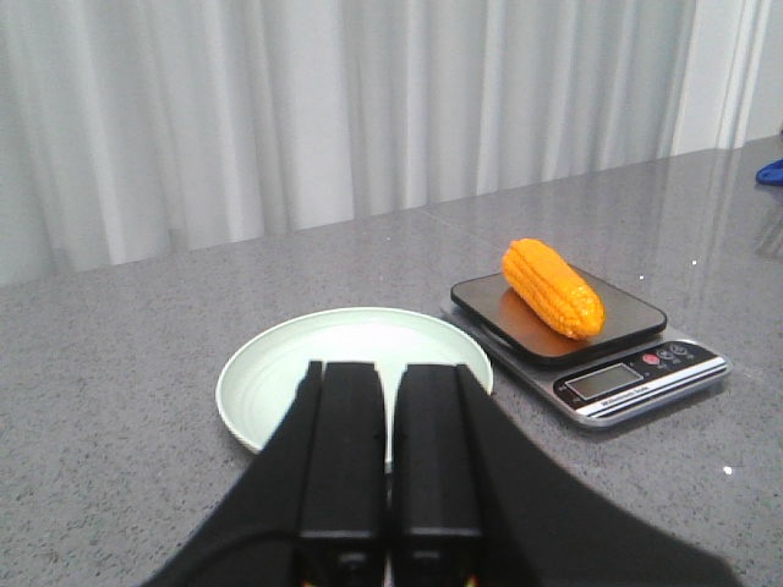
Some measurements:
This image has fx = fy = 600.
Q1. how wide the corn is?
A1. approx. 1.7 inches

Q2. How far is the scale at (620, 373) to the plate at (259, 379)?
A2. approx. 10.6 inches

